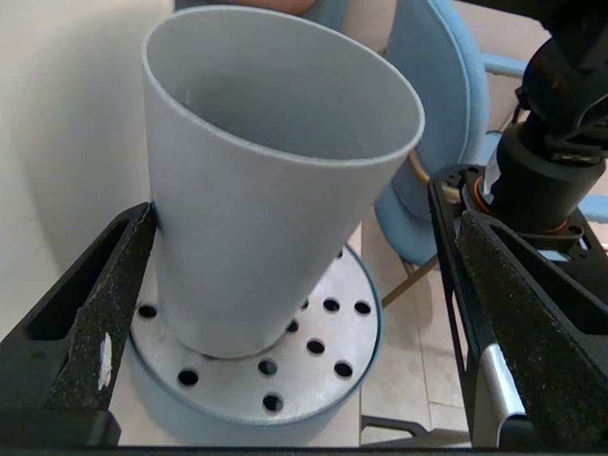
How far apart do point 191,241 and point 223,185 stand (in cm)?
2.8

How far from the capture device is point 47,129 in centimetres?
11.1

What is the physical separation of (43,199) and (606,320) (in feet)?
0.475

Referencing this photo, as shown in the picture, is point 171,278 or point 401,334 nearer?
point 171,278

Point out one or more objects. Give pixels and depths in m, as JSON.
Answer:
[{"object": "cup", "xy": [257, 190], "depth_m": 0.095}]

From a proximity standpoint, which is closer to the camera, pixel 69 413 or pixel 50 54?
pixel 69 413

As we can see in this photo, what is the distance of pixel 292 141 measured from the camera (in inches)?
6.35

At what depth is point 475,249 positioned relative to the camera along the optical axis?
11.6 cm

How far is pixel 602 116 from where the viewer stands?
12.20 inches

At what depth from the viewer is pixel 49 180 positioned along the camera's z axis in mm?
118

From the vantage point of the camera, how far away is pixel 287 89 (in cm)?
15.0

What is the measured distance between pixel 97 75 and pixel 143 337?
10.4 centimetres

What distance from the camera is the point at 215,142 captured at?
0.088m

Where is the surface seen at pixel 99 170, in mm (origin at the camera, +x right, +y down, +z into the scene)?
(-73, -21, 142)

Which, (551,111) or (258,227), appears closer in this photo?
(258,227)

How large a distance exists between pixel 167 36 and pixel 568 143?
327mm

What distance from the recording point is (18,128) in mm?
101

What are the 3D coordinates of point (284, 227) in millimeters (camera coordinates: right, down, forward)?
(-5, 0, 106)
